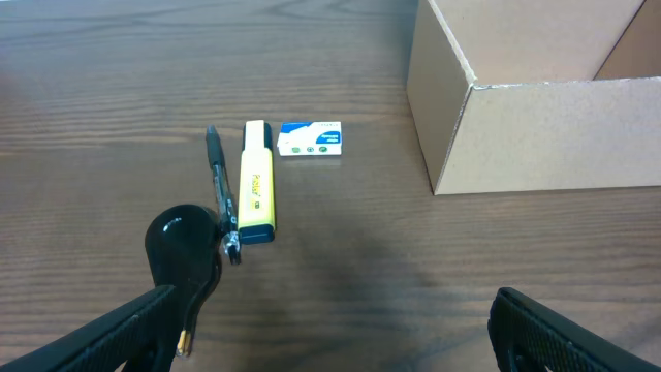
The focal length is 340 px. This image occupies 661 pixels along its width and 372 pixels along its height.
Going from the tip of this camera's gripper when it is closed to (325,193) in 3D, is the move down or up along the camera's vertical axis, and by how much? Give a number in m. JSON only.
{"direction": "up", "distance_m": 0.028}

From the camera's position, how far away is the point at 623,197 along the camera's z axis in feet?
0.824

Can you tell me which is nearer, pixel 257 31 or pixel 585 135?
pixel 585 135

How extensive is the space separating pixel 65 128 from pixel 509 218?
40.2cm

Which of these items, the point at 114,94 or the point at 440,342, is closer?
the point at 440,342

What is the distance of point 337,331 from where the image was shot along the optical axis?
199 millimetres

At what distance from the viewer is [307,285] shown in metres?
0.217

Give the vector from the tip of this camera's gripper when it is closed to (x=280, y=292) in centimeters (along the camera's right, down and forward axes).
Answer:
(-3.3, 3.4, 11.9)

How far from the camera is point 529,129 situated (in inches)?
8.02

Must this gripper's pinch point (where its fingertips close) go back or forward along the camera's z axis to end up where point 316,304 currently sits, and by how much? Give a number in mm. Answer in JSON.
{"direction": "forward", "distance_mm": 114}

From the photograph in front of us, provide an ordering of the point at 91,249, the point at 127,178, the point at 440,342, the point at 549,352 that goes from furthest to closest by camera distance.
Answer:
the point at 127,178 > the point at 91,249 > the point at 440,342 > the point at 549,352

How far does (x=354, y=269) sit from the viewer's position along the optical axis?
223mm

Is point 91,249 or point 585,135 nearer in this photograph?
point 585,135

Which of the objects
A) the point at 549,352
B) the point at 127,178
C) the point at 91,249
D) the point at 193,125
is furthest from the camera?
the point at 193,125

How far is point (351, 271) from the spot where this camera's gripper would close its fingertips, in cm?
13.0

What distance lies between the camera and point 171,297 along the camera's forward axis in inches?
3.59

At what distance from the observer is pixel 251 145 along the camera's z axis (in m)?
0.275

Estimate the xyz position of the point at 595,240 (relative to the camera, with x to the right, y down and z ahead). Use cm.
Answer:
(18.2, 3.7, 23.0)

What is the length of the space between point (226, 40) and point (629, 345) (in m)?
0.461

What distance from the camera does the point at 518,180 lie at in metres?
0.243

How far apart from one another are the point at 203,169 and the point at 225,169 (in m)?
0.022

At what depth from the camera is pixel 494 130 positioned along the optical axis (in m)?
0.204

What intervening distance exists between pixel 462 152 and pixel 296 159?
13.3 cm

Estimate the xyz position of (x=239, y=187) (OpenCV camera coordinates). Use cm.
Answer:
(-7.5, 0.1, 26.7)

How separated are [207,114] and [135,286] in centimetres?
17.3

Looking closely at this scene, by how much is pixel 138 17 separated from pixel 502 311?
1.813 ft

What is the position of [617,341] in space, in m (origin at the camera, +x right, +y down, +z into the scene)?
(0.163, 0.089, 0.191)
